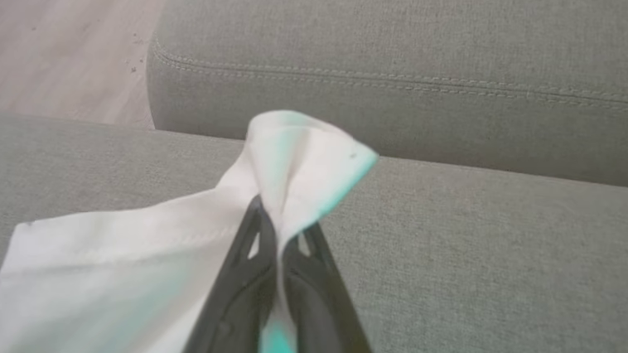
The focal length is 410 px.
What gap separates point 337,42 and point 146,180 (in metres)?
0.192

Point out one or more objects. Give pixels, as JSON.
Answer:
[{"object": "white sleeve", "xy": [117, 304]}]

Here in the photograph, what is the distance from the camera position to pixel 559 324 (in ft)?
0.582

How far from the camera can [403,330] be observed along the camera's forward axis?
18.0 centimetres

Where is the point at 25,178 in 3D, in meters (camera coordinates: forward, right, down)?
(0.267, -0.203, 0.002)

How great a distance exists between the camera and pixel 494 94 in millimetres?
308

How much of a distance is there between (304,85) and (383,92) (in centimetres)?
6.5

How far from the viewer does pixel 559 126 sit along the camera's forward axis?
306mm

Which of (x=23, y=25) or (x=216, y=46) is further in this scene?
(x=23, y=25)

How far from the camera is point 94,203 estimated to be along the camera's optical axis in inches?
9.57

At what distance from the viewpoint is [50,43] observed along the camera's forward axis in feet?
3.402

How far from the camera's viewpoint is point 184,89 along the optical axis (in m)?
0.382

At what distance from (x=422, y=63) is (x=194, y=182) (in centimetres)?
19.5

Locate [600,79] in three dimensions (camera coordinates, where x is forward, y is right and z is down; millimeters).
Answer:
(292, 194, -66)

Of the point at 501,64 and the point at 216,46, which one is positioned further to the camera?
the point at 216,46

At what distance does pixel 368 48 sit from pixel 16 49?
1.155 m

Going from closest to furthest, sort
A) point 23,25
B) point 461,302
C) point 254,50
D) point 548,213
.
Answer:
point 461,302 → point 548,213 → point 254,50 → point 23,25

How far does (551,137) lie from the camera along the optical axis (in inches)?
12.23
